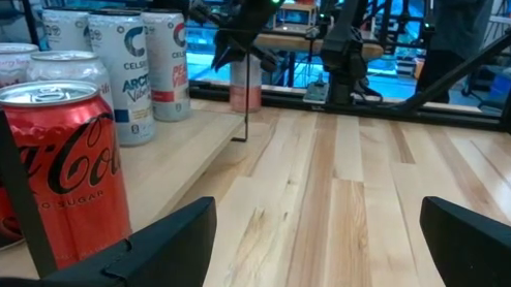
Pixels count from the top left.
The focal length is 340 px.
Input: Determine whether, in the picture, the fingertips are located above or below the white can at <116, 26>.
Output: below
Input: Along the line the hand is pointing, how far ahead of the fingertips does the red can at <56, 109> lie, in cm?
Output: 9.4 cm
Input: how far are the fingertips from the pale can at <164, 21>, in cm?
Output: 40.6 cm
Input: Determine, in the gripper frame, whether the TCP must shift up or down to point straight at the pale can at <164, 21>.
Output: up
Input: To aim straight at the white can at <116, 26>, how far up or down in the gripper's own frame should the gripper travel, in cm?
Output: up: 6.3 cm
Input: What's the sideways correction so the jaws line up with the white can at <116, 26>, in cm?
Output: left: 19.8 cm
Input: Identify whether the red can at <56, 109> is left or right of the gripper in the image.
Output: left
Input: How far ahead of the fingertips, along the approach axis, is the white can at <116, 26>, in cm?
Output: 29.0 cm
